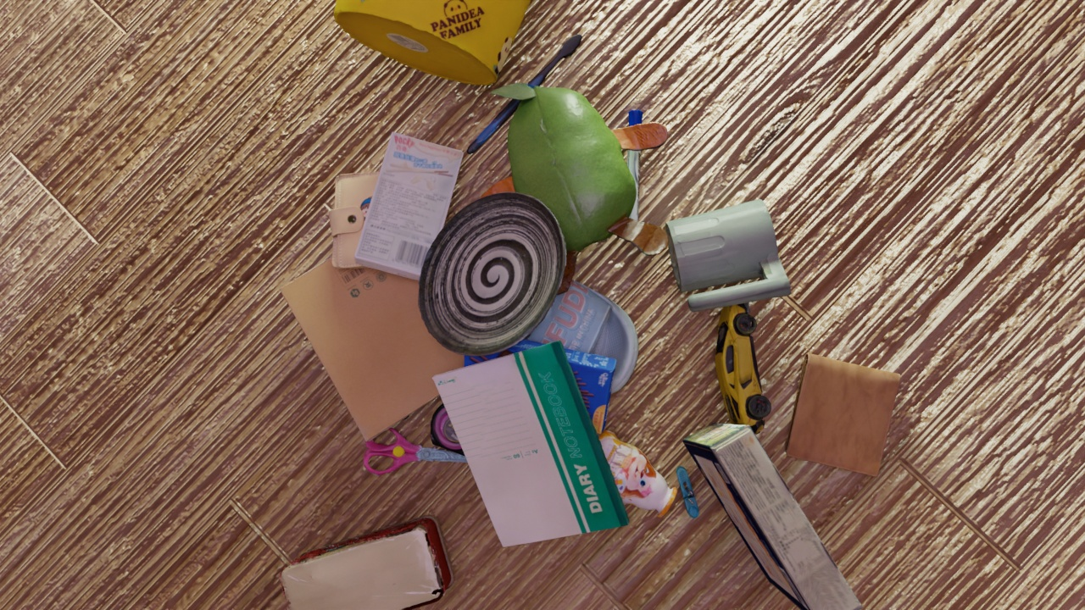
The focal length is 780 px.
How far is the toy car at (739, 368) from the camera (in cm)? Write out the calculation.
Edge pixels: (732, 305), (756, 432)
Actual span parallel to the image plane ≈ 13.8 cm
Span in the image = √((756 − 732)² + (432 − 305)²) = 129 px
Distance = focal length × actual span ÷ span in the image = 780 × 13.8 ÷ 129 = 83.4 cm
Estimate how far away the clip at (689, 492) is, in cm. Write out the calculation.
Edge pixels: (679, 466), (695, 518)
Actual span parallel to the image plane ≈ 5.9 cm
Span in the image = √((695 − 679)² + (518 − 466)²) = 54 px
Distance = focal length × actual span ÷ span in the image = 780 × 5.9 ÷ 54 = 85.2 cm
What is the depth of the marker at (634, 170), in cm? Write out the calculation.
Edge pixels: (635, 109), (631, 218)
Actual span parallel to the image plane ≈ 12.5 cm
Span in the image = √((635 − 631)² + (218 − 109)²) = 109 px
Distance = focal length × actual span ÷ span in the image = 780 × 12.5 ÷ 109 = 89.4 cm
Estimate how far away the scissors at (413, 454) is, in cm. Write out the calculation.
Edge pixels: (365, 468), (462, 455)
Actual span parallel to the image plane ≈ 11.1 cm
Span in the image = √((462 − 365)² + (468 − 455)²) = 98 px
Distance = focal length × actual span ÷ span in the image = 780 × 11.1 ÷ 98 = 88.3 cm
